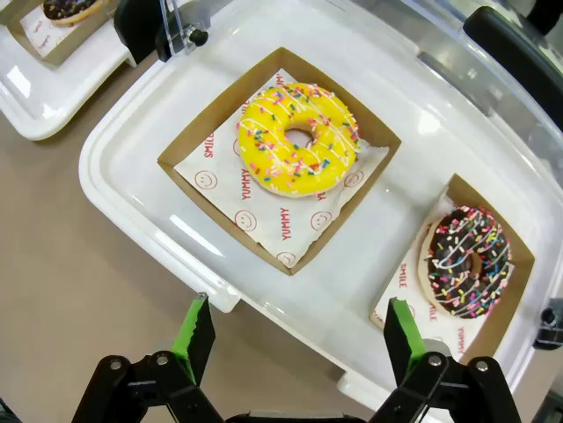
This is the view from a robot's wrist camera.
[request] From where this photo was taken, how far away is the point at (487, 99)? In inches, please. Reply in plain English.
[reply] The z-distance from the camera to the point at (487, 99) is 10.7 in.
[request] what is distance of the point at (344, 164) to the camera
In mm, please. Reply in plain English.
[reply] The distance between the lens and the point at (344, 164) is 230 mm.
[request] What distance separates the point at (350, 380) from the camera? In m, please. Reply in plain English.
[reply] The range from the camera to the point at (350, 380) is 0.217 m.
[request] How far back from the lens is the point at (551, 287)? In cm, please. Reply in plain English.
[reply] The point at (551, 287) lies at roughly 24.8 cm from the camera.
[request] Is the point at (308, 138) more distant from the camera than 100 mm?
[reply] yes
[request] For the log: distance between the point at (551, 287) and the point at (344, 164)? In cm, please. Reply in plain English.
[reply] The distance of the point at (551, 287) from the point at (344, 164) is about 27.0 cm.
